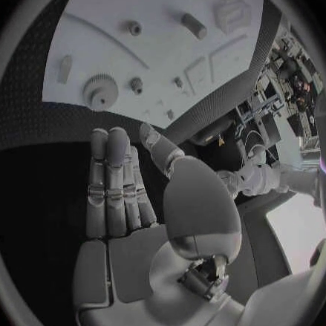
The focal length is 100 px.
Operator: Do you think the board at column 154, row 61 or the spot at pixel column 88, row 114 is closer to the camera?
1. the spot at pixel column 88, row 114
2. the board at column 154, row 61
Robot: 2.
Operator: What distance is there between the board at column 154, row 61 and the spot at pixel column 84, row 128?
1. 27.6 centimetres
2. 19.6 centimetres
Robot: 2.
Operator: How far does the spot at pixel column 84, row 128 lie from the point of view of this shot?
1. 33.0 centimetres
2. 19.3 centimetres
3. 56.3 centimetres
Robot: 2.
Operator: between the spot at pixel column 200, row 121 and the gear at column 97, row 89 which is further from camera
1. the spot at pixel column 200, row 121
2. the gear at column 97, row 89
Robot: 1.
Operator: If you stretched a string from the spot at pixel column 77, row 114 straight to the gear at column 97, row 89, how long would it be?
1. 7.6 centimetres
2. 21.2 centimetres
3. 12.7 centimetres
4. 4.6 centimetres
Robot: 1.
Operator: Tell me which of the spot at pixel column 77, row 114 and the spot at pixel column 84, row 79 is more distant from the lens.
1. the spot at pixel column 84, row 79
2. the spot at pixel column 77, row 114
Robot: 2.
